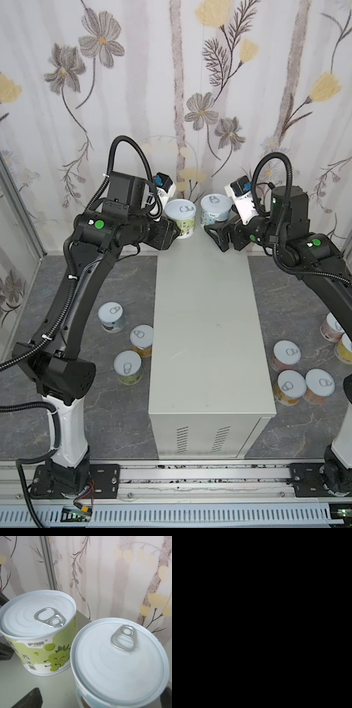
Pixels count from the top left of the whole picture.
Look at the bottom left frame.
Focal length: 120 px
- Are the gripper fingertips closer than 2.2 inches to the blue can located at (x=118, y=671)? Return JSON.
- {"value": true}
